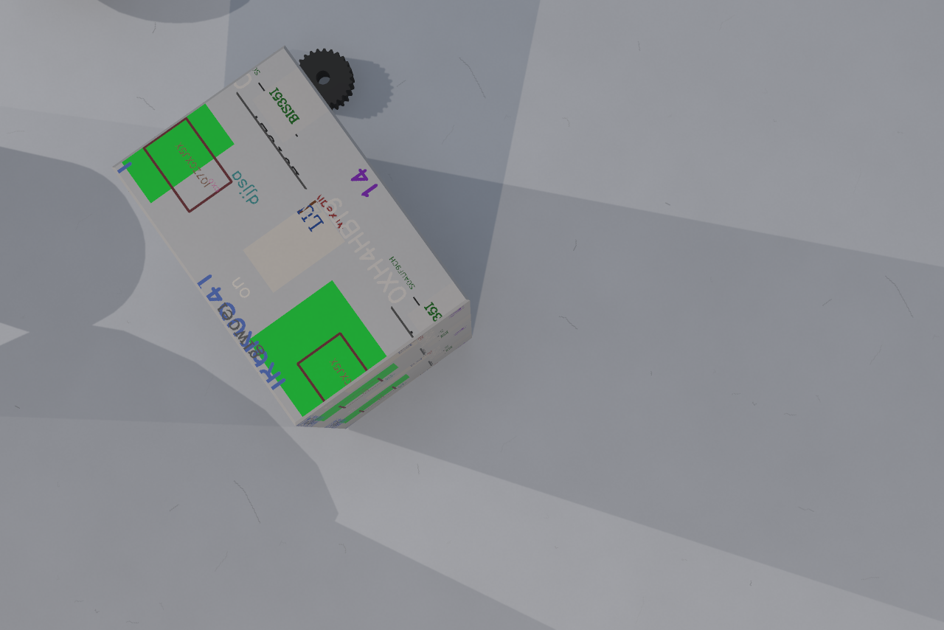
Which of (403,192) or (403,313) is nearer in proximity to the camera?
(403,313)

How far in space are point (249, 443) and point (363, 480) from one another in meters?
0.047

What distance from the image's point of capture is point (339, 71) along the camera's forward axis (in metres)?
0.566

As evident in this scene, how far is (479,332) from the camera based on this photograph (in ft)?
1.863

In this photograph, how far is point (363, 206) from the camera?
16.20 inches

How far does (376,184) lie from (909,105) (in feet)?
0.863

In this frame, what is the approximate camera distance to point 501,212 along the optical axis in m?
0.572

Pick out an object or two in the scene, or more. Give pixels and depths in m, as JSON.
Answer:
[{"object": "gear", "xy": [332, 70], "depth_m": 0.566}]

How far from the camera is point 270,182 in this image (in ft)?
1.352

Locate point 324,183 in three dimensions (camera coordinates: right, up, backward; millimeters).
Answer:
(-42, 38, -412)

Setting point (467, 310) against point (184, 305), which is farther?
point (184, 305)

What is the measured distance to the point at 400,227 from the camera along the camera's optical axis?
41.1 cm

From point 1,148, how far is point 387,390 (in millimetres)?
190

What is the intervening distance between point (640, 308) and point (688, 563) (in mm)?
101

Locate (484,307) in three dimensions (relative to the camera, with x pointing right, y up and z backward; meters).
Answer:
(0.005, 0.003, -0.568)

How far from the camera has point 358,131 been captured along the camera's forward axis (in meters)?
0.575

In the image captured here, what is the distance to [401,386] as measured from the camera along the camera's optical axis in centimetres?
55.2
